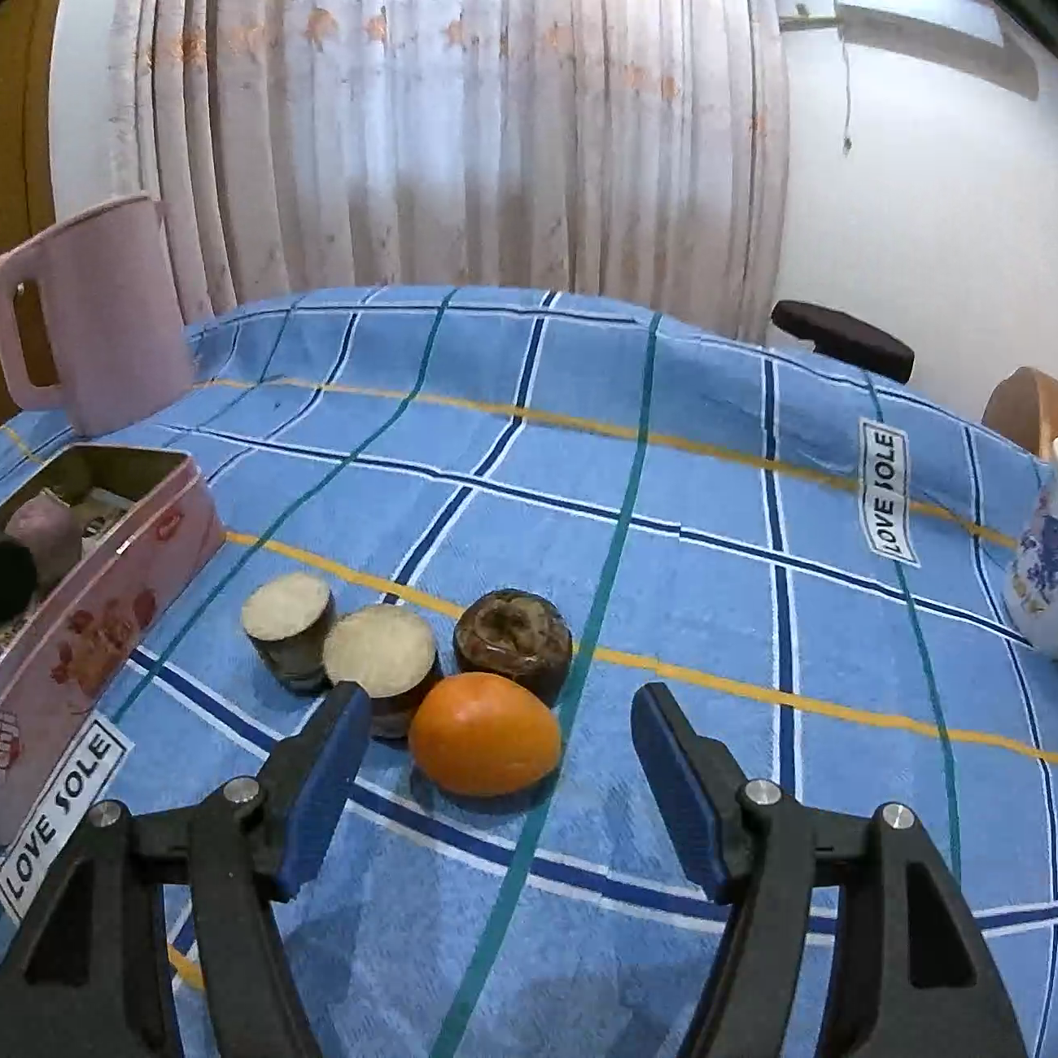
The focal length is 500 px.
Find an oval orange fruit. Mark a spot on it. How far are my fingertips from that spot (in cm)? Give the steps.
Where the fingertips would meet: pixel (502, 698), depth ≈ 12.9 cm
Oval orange fruit: pixel (481, 736), depth ≈ 12.2 cm
Forward = object depth - fingertip depth = 12.2 - 12.9 = -0.7 cm
Right of the fingertips ≈ -0.5 cm
Down from the fingertips ≈ 0.8 cm
Straight-line distance = √(forward² + right² + down²) = √((-0.7)² + (-0.5)² + 0.8²) = 1.2 cm
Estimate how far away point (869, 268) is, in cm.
146.6
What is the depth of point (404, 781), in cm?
13.7
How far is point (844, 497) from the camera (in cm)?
23.6
